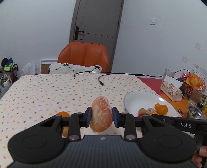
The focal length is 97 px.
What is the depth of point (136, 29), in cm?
118.0
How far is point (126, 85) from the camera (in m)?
0.48
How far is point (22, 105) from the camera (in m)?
0.22
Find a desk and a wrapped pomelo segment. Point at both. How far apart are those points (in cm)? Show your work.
Desk: pixel (51, 90), depth ≈ 32.8 cm
Wrapped pomelo segment: pixel (101, 115), depth ≈ 12.4 cm
Gap in the image plane ≈ 19.2 cm
Depth gap = 32.8 - 12.4 = 20.4 cm
Total distance = sqrt(gap in the image plane^2 + depth gap^2) = sqrt(19.2^2 + 20.4^2) = 28.0 cm
